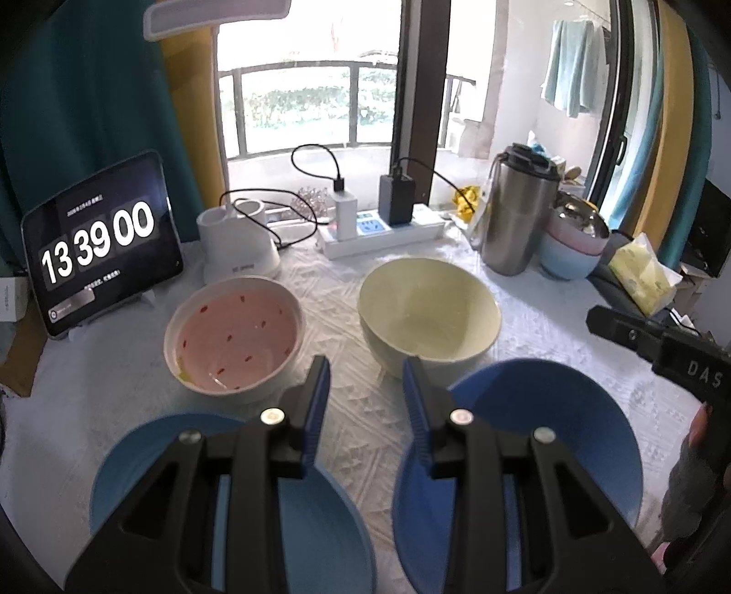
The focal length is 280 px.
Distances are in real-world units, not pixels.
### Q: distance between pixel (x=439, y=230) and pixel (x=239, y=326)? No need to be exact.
312 mm.

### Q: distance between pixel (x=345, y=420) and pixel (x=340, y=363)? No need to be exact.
56 mm.

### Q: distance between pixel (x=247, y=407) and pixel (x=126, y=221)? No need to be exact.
279 mm.

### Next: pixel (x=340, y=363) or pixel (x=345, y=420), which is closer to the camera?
Pixel (x=345, y=420).

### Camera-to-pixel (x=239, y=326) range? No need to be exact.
253 mm.

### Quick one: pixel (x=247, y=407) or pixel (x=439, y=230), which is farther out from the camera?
Pixel (x=439, y=230).

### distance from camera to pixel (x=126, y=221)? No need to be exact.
251 mm.

